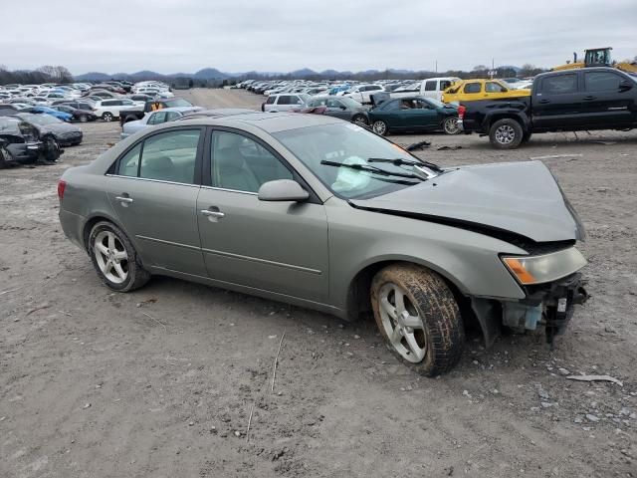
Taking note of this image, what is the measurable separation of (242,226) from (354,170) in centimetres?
92

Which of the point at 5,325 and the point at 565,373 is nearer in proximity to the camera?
the point at 565,373

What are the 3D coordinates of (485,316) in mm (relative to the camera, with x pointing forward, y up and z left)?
(3137, -449, -970)

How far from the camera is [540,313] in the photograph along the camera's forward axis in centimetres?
311

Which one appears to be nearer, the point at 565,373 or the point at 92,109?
the point at 565,373

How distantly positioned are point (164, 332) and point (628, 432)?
321 cm

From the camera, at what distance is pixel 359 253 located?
3438 millimetres

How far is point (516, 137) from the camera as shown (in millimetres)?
13281

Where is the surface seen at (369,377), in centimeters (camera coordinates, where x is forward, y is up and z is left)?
(343, -88, -33)

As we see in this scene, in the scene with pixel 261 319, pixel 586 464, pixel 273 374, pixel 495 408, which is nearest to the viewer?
pixel 586 464

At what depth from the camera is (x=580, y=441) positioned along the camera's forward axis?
271cm

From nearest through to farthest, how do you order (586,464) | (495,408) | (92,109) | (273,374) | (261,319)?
(586,464) < (495,408) < (273,374) < (261,319) < (92,109)

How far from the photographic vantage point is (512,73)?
77500mm

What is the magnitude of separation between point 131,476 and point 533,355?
251cm

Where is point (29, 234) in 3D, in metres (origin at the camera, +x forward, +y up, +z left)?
(7.63, 0.06, 4.09)

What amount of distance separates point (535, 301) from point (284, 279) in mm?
1687

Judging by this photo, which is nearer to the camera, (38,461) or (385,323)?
(38,461)

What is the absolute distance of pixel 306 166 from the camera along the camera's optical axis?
3752 millimetres

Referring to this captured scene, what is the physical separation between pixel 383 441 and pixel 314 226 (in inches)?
56.2

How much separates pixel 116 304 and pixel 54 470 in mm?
2243

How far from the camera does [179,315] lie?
4574mm

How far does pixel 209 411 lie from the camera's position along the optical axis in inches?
126

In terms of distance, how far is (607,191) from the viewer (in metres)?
8.04
